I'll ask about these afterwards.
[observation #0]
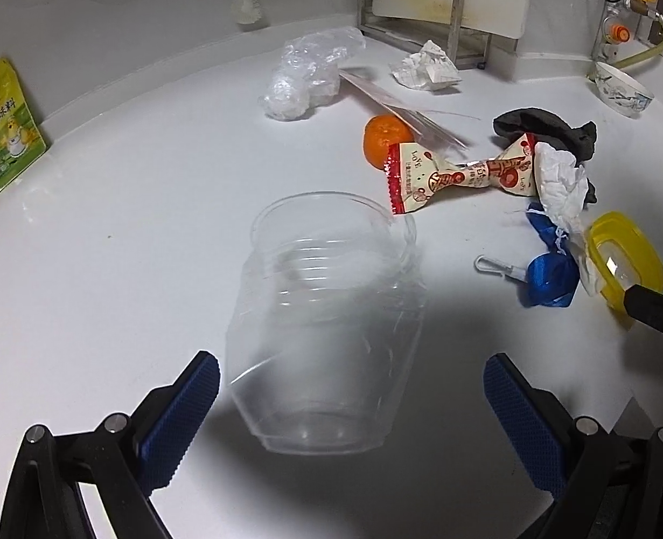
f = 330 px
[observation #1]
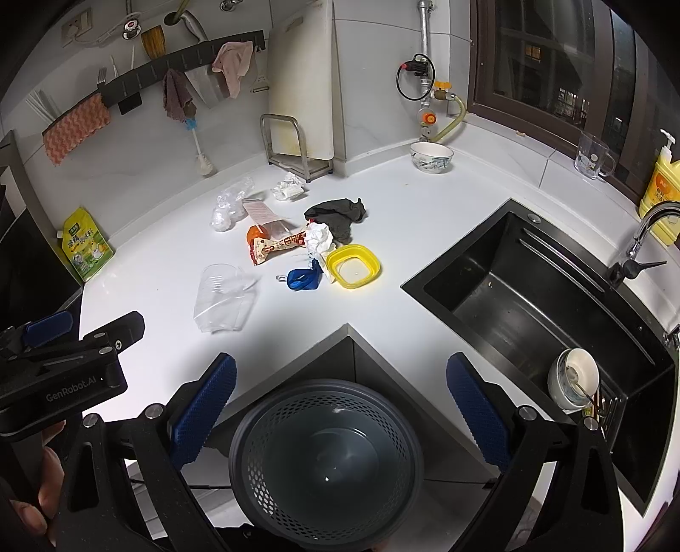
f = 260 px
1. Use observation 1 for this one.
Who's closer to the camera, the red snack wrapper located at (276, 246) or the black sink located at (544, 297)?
red snack wrapper
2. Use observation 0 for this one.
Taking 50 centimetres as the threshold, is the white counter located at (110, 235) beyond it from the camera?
no
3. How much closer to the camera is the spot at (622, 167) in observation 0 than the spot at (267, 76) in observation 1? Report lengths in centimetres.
24.9
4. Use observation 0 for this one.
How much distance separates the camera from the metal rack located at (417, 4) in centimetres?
33.0
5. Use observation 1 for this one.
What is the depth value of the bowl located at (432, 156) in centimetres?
53.7
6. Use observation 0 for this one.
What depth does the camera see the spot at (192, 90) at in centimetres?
34.9
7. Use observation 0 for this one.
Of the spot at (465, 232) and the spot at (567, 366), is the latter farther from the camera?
no
